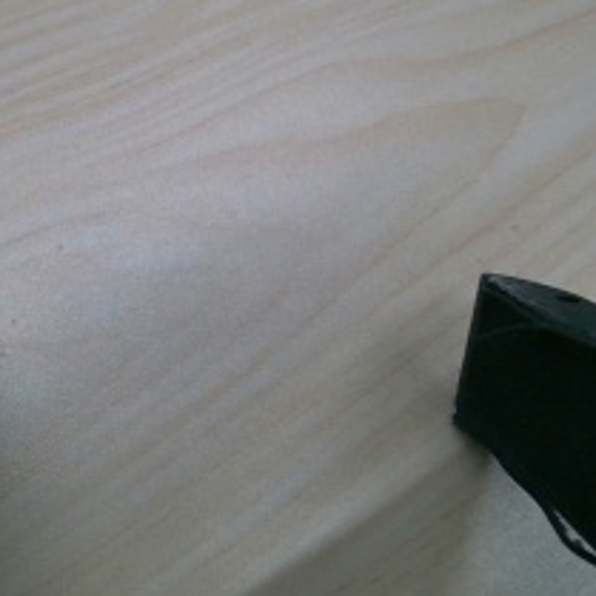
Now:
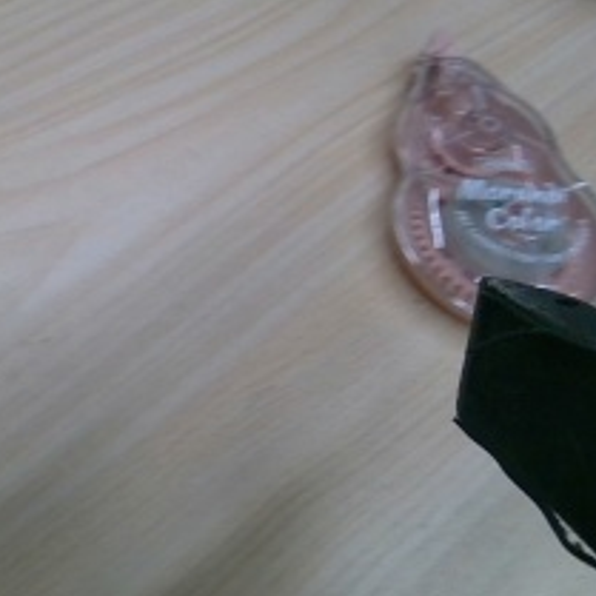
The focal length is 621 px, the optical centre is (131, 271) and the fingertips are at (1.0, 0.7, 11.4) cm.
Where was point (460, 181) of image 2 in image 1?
out of view
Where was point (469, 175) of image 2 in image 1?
out of view
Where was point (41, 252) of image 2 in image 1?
[483, 129]
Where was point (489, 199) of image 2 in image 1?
out of view
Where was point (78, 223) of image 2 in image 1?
[519, 101]
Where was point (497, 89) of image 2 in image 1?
out of view
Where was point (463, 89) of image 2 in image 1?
out of view
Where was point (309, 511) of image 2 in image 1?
out of view
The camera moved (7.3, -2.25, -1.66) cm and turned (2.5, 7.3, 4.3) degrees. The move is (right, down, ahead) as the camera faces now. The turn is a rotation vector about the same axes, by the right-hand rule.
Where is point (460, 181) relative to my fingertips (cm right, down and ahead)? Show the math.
In image 1: out of view, so can't triangulate
Depth by eye ≈ 15.6 cm
Right of the camera = (x − centre x) × depth ÷ focal length = (460 − 131) × 15.6 ÷ 621 = 8.3 cm
Down from the camera = (y − centre y) × depth ÷ focal length = (181 − 271) × 15.6 ÷ 621 = -2.3 cm
Offset = (right, down, depth) − fingertips = (8.3, -2.3, 15.6) − (1.0, 0.7, 11.4) = (7.3, -3.0, 4.2) cm
Would the fingertips close on that exact spot? no
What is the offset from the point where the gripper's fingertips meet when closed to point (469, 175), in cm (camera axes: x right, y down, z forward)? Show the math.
In image 1: out of view, so can't triangulate
Depth by eye ≈ 15.7 cm
Right of the camera = (x − centre x) × depth ÷ focal length = (469 − 131) × 15.7 ÷ 621 = 8.5 cm
Down from the camera = (y − centre y) × depth ÷ focal length = (175 − 271) × 15.7 ÷ 621 = -2.4 cm
Offset = (right, down, depth) − fingertips = (8.5, -2.4, 15.7) − (1.0, 0.7, 11.4) = (7.5, -3.1, 4.3) cm
Would the fingertips close on that exact spot? no
